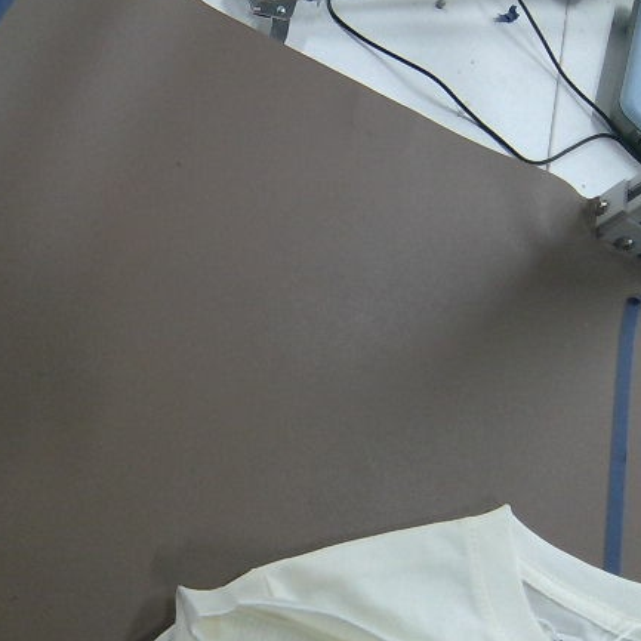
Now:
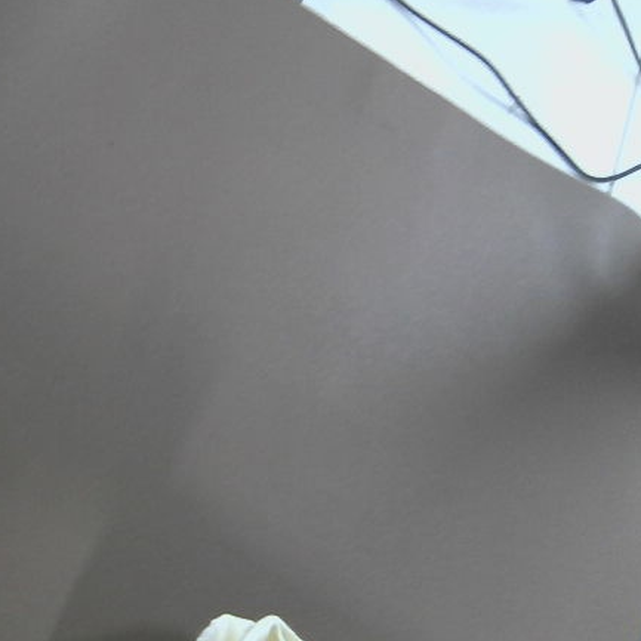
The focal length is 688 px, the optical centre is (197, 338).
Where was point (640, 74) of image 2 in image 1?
[559, 76]
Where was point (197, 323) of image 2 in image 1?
[261, 285]
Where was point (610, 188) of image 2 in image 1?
[547, 168]
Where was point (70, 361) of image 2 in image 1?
[179, 317]
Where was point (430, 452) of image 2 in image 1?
[436, 362]
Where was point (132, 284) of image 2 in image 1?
[212, 262]
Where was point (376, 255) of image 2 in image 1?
[379, 227]
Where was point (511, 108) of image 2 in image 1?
[459, 113]
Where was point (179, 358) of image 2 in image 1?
[253, 310]
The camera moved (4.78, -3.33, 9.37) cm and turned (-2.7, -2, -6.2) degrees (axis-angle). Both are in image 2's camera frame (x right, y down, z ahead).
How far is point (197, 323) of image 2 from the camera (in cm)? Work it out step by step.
Same point in image 1: (261, 285)
Lens distortion: small
With the camera's turn undone = (261, 285) rotated by (2.7, 2, 6.2) degrees = (293, 261)
Parallax in x = 293 - 197 = 96 px
Pixels from centre = 293 - 197 = 96 px
Depth = (focal length * move right - pixels from centre * move ahead) / parallax = (688 * 4.78 - 96 * 9.37) / 96 = (3288.64 - 899.52) / 96 = 2389.12 / 96 = 24.9 cm
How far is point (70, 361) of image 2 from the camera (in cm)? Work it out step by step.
Same point in image 1: (179, 317)
Lens distortion: small
With the camera's turn undone = (179, 317) rotated by (2.7, 2, 6.2) degrees = (207, 284)
Parallax in x = 207 - 70 = 137 px
Pixels from centre = 207 - 197 = 10 px
Depth = (focal length * move right - pixels from centre * move ahead) / parallax = (688 * 4.78 - 10 * 9.37) / 137 = (3288.64 - 93.7) / 137 = 3194.94 / 137 = 23.3 cm
